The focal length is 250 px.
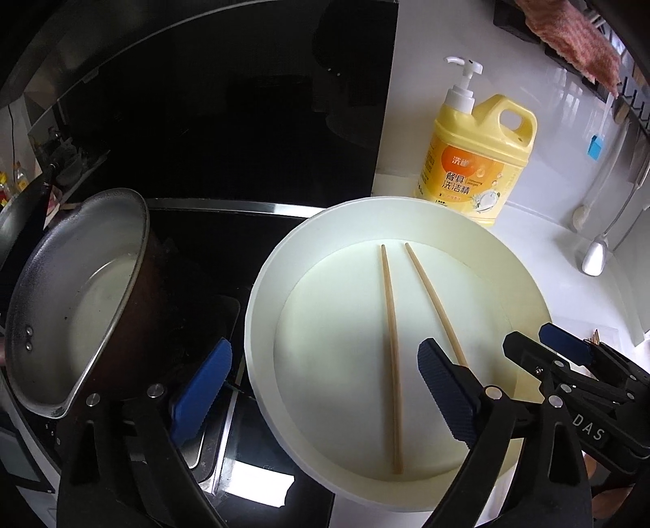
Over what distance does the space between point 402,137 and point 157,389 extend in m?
0.384

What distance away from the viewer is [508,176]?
0.240 m

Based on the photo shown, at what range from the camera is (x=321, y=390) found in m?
0.191

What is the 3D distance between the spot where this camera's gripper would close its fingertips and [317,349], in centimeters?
8.9

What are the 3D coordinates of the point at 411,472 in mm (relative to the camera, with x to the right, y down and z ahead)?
(69, 162, 144)

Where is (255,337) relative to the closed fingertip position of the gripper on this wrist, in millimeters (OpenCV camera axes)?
(-49, 11, 37)

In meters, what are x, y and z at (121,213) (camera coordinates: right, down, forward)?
(-0.180, -0.052, 0.161)

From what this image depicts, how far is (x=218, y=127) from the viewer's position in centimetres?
25.7

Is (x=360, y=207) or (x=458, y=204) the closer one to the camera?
(x=360, y=207)

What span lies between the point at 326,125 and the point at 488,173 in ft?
0.667

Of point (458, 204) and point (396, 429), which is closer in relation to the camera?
point (396, 429)

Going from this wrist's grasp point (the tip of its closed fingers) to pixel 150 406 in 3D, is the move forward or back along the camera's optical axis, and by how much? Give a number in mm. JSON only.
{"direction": "back", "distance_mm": 77}

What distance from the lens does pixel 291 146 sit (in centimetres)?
27.3

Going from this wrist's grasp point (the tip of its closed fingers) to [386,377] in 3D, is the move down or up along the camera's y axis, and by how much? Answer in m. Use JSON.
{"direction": "down", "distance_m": 0.057}

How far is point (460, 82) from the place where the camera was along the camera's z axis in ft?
0.601

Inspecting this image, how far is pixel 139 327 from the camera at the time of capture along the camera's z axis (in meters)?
0.108

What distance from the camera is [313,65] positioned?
0.190 metres

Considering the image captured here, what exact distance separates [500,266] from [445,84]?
0.247 meters

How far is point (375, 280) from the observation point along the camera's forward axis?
0.257 m

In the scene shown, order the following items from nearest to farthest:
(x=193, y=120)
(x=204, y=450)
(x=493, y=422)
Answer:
(x=493, y=422) < (x=204, y=450) < (x=193, y=120)

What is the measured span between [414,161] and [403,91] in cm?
11.4

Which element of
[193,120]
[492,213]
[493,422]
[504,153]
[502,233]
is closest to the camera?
[493,422]

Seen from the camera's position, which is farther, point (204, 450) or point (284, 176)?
point (284, 176)

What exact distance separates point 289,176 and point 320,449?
306 mm

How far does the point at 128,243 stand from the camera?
0.191m

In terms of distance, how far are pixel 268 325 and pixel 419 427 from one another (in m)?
0.157

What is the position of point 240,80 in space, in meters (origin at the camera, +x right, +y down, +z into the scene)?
(-0.095, -0.214, 0.206)
